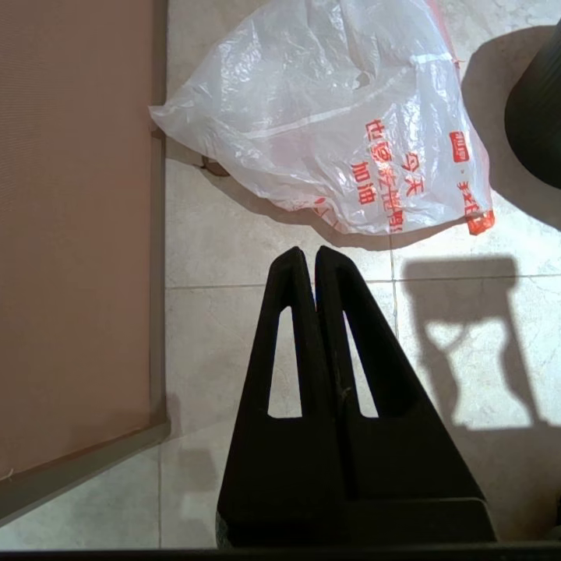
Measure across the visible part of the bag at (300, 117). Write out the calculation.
Physical span ≈ 37.9 cm
Edge pixels: (152, 117), (467, 117)
Apparent span = 467 - 152 = 315 px
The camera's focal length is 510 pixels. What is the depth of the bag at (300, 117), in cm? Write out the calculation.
Distance from the camera = focal length · physical span / apparent span = 510 · 37.9 / 315 = 61.4 cm
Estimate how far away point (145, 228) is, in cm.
61.7
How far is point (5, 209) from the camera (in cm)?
34.5
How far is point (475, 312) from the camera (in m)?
0.66
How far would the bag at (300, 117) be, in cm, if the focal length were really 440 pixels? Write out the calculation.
Distance from the camera = focal length · physical span / apparent span = 440 · 37.9 / 315 = 52.9 cm
